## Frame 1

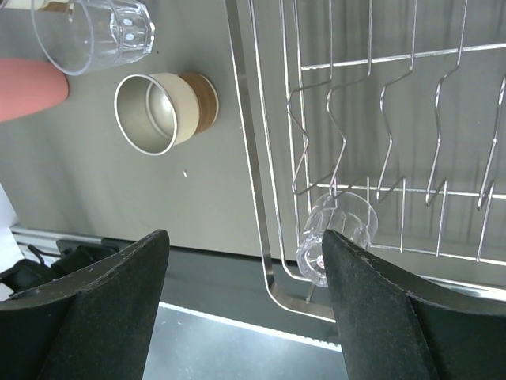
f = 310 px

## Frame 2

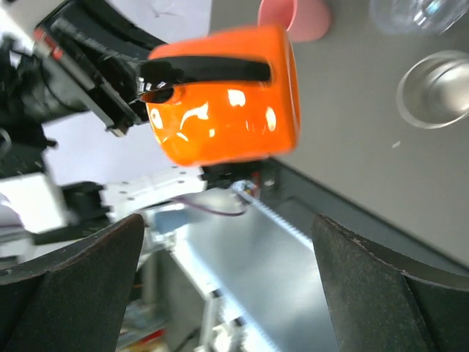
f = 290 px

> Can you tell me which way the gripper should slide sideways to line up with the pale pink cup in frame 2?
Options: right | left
right
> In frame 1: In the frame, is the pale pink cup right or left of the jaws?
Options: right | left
left
